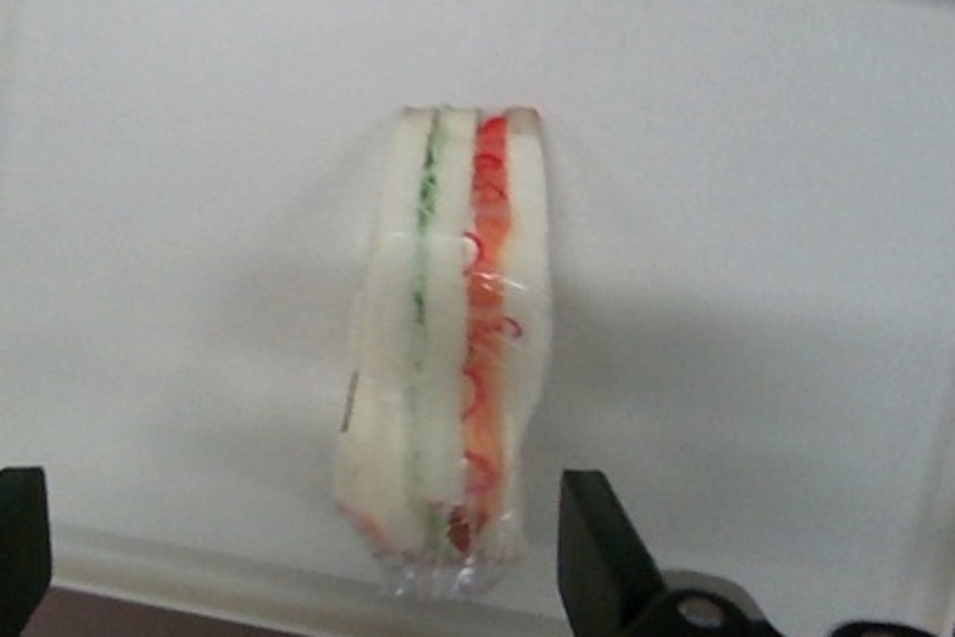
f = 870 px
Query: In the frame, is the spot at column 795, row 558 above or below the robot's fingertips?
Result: below
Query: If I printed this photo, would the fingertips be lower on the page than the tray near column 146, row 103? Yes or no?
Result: yes
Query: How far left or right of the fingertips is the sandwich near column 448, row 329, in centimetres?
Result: 3.3 centimetres right
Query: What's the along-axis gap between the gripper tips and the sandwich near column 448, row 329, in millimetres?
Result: 81 millimetres
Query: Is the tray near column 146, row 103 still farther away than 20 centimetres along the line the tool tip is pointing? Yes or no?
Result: no
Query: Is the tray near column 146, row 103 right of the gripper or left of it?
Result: left
